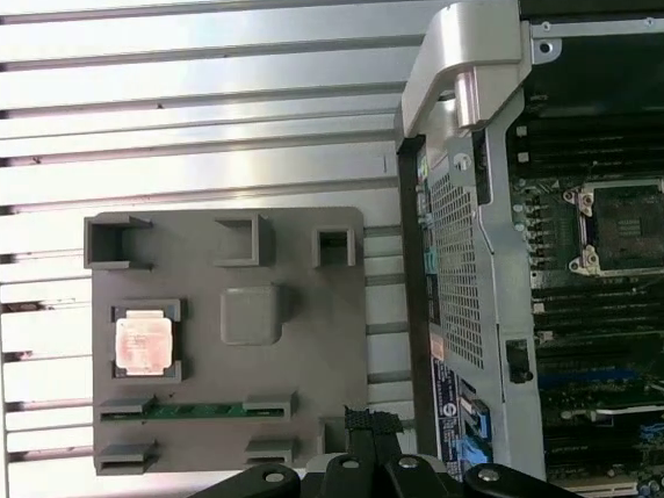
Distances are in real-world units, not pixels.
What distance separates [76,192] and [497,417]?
356 mm

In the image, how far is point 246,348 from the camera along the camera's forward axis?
367mm

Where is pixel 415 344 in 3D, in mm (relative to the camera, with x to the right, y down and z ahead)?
(65, 74, 357)

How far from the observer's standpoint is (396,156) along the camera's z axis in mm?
380

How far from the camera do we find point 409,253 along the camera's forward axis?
360 mm

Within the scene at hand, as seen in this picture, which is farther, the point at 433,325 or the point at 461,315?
the point at 433,325

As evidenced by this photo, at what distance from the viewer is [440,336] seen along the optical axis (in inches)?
12.66

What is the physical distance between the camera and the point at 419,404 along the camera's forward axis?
35.6 cm

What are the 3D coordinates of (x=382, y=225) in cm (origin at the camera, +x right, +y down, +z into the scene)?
(4.2, -1.9, 37.9)

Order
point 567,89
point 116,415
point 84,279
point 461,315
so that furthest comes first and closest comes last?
1. point 84,279
2. point 116,415
3. point 567,89
4. point 461,315

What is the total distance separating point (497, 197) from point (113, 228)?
11.15 inches

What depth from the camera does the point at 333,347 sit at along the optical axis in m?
0.368

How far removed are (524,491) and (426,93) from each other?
20.4cm

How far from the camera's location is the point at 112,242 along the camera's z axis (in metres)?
0.358

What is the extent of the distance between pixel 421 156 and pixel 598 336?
198 mm

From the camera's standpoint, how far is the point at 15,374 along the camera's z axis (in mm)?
372

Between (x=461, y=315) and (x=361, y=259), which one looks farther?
(x=361, y=259)

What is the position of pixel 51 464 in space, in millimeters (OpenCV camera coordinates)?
(-225, 174, 369)

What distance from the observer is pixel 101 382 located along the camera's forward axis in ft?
1.197

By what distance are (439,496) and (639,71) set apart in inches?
11.41

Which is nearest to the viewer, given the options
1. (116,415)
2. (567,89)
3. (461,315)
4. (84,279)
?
(461,315)

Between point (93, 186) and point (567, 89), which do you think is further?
point (93, 186)

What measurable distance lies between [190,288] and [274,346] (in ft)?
0.266
